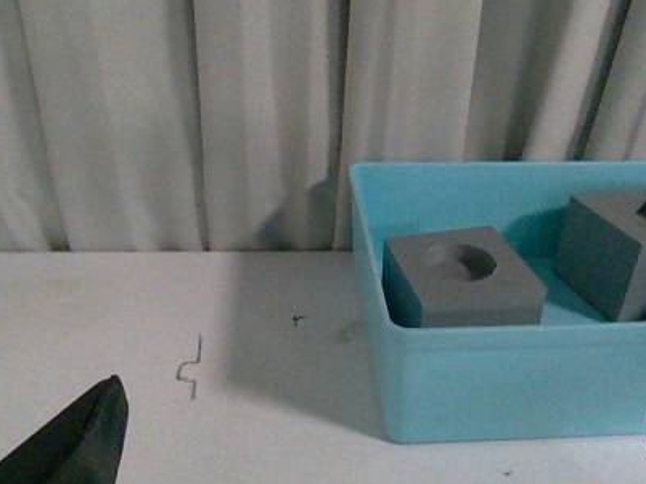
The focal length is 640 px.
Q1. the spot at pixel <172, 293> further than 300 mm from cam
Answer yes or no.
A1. Yes

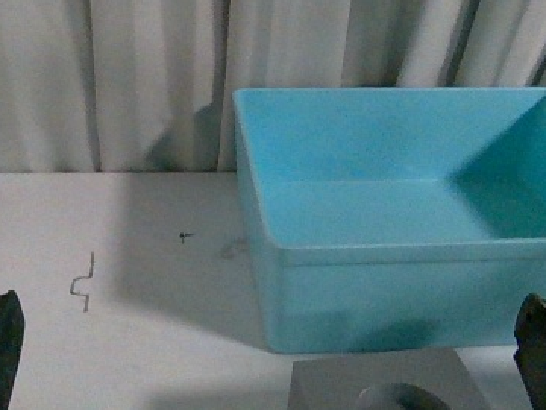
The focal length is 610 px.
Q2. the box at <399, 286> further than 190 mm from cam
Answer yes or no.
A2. Yes

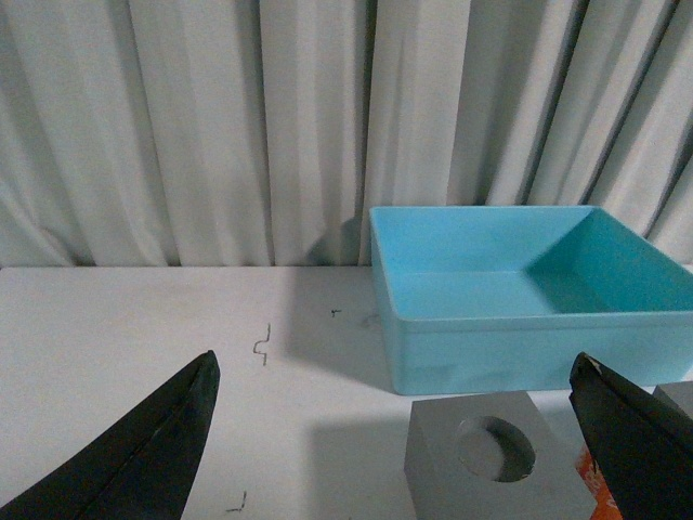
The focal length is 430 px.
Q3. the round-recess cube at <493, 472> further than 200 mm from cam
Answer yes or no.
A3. Yes

